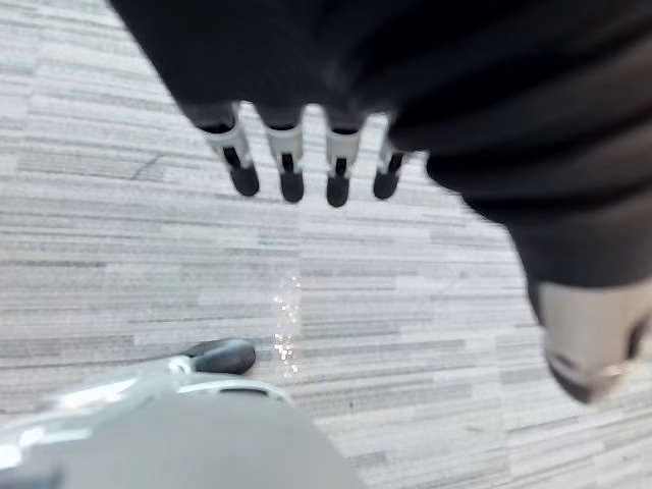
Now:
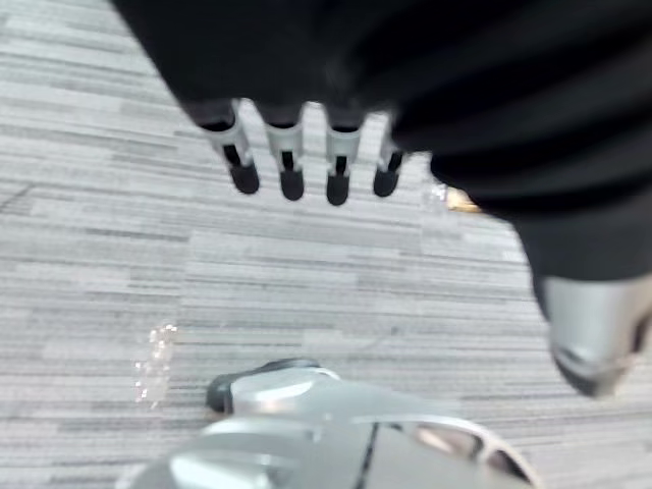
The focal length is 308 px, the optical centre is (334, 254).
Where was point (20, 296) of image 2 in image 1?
[169, 254]
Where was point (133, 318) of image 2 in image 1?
[267, 269]
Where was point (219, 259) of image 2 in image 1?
[326, 219]
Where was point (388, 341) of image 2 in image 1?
[459, 284]
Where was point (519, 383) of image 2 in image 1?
hidden
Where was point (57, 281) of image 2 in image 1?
[199, 240]
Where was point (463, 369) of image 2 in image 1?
[512, 304]
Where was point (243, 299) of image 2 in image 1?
[348, 252]
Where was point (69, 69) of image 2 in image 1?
hidden
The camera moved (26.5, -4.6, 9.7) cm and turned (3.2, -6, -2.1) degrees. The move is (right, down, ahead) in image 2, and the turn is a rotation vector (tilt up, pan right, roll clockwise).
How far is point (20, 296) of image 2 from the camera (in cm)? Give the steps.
Match in image 1: (169, 254)
Lens distortion: small
With the camera's turn undone = (169, 254) rotated by (-3.2, 6, 2.1) degrees = (208, 266)
Shift in x = 208 - 20 = 188 px
Pixels from centre = 208 - 334 = -126 px
Depth = (focal length * move right - pixels from centre * move ahead) / shift = (308 * 26.5 - (-126) * 9.7) / 188 = (8162 - (-1222.2)) / 188 = 9384.2 / 188 = 49.9 cm
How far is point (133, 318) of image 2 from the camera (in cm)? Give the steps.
Match in image 1: (267, 269)
Lens distortion: small
With the camera's turn undone = (267, 269) rotated by (-3.2, 6, 2.1) degrees = (299, 284)
Shift in x = 299 - 133 = 166 px
Pixels from centre = 299 - 334 = -35 px
Depth = (focal length * move right - pixels from centre * move ahead) / shift = (308 * 26.5 - (-35) * 9.7) / 166 = (8162 - (-339.5)) / 166 = 8501.5 / 166 = 51.2 cm
